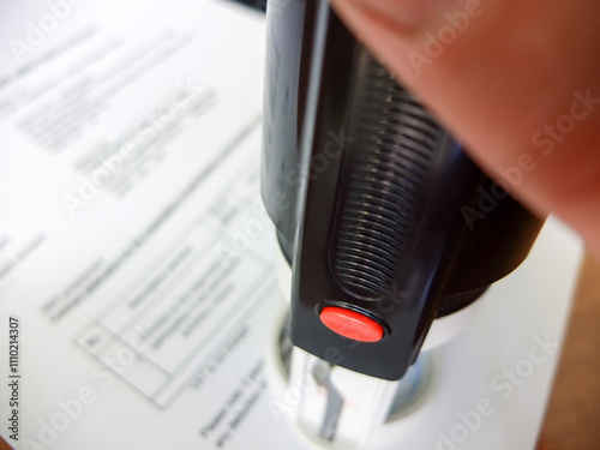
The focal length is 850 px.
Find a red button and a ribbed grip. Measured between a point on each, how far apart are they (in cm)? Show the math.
Red button: at (352, 324), depth ≈ 11.1 cm
Ribbed grip: at (381, 184), depth ≈ 9.7 cm
Gap in the image plane ≈ 1.8 cm
Depth gap = 11.1 - 9.7 = 1.4 cm
Distance = √(gap in the image plane² + depth gap²) = √(1.8² + 1.4²) = 2.3 cm
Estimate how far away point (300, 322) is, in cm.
11.7
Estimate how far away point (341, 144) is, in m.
0.10
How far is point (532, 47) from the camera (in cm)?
8.3
